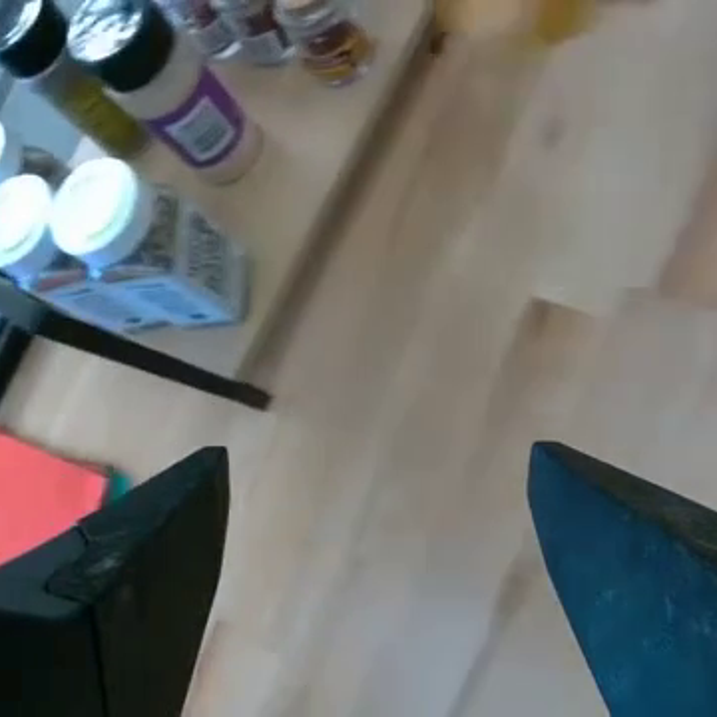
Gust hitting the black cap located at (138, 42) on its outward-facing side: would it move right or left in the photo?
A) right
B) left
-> A)
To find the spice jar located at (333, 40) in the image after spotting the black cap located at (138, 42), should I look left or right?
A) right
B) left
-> A)
